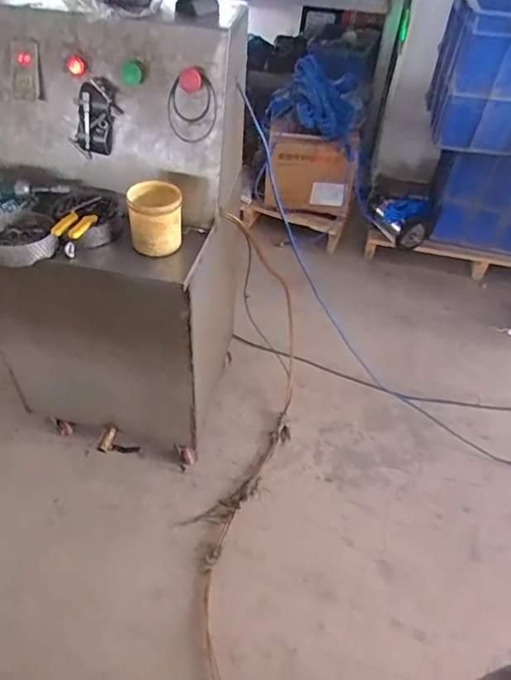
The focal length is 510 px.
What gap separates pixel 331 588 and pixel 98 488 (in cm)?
67.7

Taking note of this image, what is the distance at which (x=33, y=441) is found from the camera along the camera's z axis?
1500 millimetres

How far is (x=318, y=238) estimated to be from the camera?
224.3 centimetres

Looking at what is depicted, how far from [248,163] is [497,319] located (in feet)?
3.989

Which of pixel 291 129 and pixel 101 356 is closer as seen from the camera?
pixel 101 356

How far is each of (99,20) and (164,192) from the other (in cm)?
31.5

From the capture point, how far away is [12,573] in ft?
4.043

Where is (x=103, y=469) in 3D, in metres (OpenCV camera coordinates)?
(-0.443, 0.379, 1.470)

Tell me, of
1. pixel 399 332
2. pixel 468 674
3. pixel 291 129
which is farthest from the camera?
pixel 291 129

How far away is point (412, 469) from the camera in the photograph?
1.534 m

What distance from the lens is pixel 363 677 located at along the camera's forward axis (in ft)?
3.756

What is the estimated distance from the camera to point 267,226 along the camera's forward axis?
2.334m

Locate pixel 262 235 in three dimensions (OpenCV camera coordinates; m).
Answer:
(0.029, -0.479, 2.338)

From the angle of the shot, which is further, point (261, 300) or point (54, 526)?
point (261, 300)

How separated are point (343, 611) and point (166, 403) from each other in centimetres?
65.8

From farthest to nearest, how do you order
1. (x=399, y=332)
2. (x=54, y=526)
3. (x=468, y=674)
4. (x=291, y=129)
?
(x=291, y=129)
(x=399, y=332)
(x=54, y=526)
(x=468, y=674)

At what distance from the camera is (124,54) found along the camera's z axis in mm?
940

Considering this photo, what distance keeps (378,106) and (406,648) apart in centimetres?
221.6

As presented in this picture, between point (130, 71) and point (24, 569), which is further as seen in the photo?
point (24, 569)

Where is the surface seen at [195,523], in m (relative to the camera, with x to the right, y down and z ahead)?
(-0.164, 0.497, 1.378)

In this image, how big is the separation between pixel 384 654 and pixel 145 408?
2.640 ft

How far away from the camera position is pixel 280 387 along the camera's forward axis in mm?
1706

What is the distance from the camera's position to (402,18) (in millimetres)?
2170
